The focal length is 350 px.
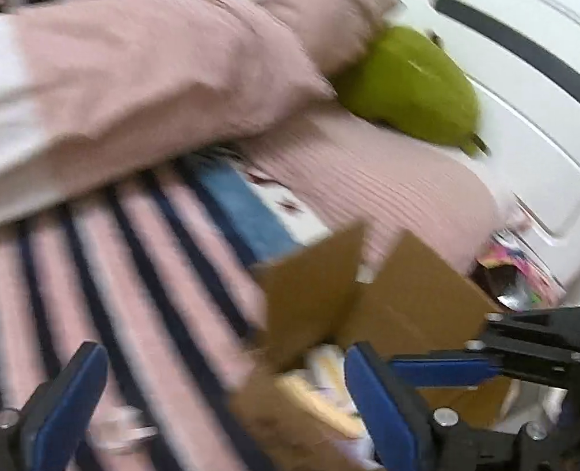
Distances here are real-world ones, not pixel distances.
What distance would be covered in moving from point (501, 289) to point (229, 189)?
47.7cm

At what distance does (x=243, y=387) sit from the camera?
0.273 metres

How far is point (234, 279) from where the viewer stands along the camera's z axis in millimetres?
424

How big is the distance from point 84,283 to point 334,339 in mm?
290

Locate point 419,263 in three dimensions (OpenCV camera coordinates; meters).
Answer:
(0.114, 0.023, 0.293)

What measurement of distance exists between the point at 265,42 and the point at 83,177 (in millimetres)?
336

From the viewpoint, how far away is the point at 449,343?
0.286m

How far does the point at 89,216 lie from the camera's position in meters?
0.427

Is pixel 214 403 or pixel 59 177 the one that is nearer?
pixel 214 403

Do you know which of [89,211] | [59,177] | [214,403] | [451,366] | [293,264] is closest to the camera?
[451,366]

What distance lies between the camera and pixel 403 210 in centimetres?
48.5

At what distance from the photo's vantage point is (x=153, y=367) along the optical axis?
311mm

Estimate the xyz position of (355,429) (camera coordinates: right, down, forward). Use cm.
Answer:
(7.1, 18.4, 30.1)

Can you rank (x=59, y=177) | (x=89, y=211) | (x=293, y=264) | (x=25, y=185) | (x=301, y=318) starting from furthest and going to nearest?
(x=89, y=211) > (x=59, y=177) > (x=25, y=185) > (x=301, y=318) > (x=293, y=264)

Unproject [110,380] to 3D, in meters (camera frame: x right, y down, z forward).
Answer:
(-0.168, 0.140, 0.284)

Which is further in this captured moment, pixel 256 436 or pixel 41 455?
pixel 256 436

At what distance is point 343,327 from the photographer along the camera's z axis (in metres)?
0.363

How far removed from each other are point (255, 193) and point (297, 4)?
34.0 cm

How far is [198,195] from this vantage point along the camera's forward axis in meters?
0.520

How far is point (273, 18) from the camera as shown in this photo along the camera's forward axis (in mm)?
503

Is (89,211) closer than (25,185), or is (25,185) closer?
(25,185)

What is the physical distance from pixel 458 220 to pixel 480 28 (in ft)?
1.614

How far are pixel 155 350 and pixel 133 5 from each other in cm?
51.1
